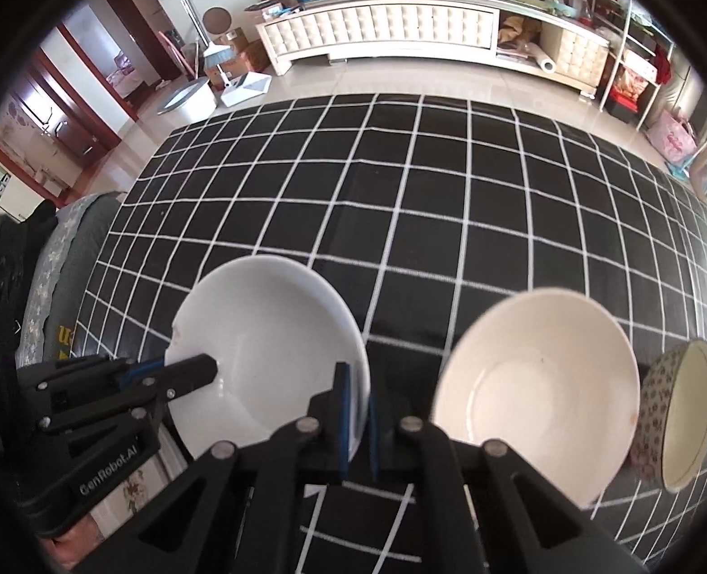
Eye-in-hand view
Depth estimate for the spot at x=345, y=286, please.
Roughly 7.1 inches.
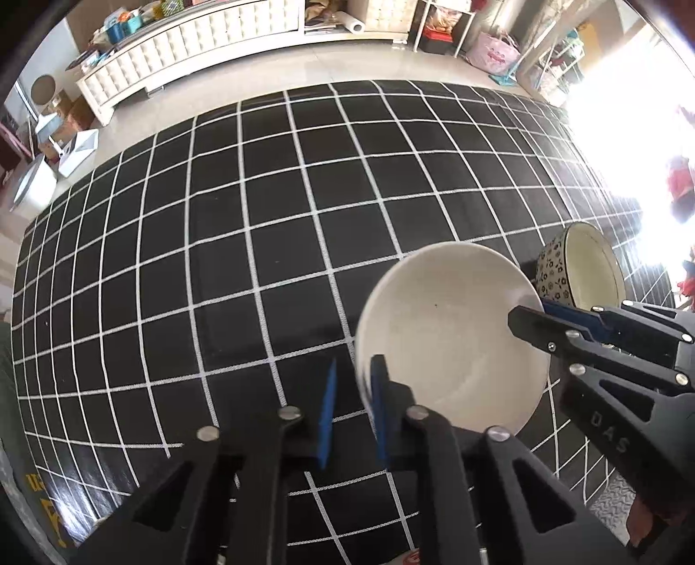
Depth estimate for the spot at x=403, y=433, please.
Roughly 2.9 inches.
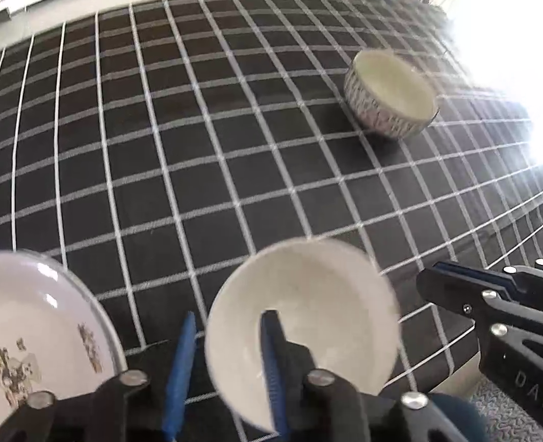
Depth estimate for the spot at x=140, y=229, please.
Roughly 10.0 inches.
